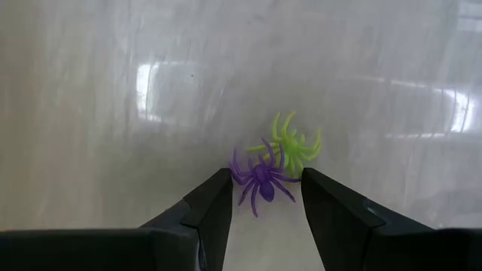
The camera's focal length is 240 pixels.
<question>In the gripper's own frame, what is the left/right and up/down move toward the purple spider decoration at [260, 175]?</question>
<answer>Left: 0.1 inches and up: 0.2 inches.</answer>
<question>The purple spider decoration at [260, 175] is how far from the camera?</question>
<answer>4.1 inches.</answer>
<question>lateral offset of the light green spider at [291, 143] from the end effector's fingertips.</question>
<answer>Right: 0.4 inches.</answer>
